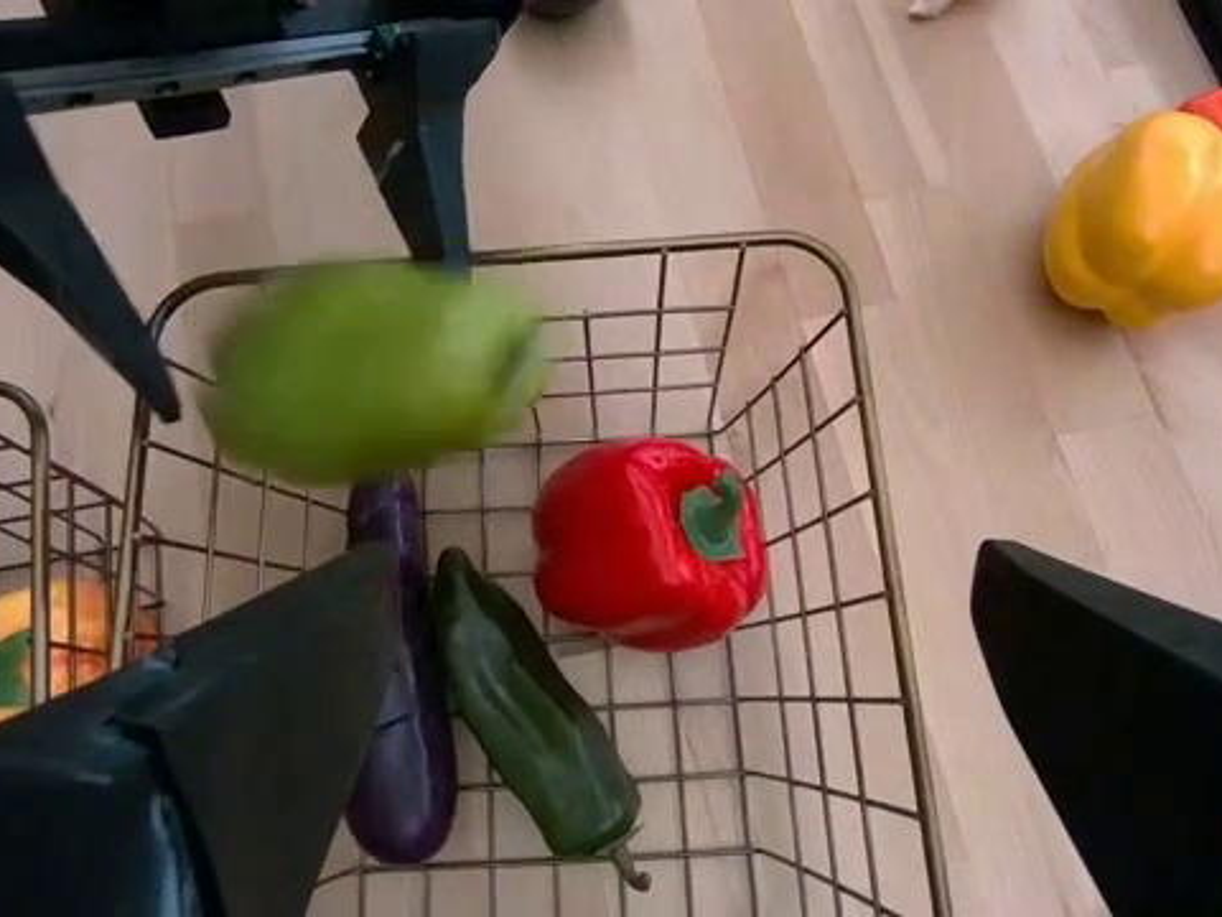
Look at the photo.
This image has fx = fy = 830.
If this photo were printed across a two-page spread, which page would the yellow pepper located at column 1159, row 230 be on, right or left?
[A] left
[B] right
[B]
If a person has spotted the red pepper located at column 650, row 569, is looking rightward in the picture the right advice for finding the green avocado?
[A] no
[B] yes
[A]
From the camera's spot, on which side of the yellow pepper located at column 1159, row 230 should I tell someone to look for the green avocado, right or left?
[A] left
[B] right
[A]
